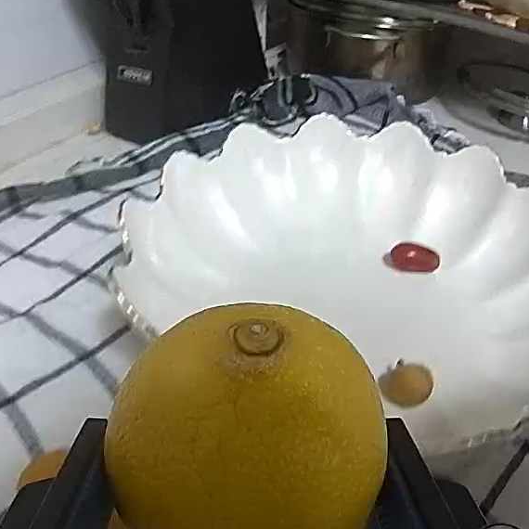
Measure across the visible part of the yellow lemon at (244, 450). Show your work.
Actual span ≈ 4.8 cm
Edge pixels: (104, 450), (385, 450)
Span in the image = 385 - 104 = 281 px
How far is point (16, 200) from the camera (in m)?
0.43
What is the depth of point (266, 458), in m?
0.08
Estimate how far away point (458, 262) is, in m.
0.38
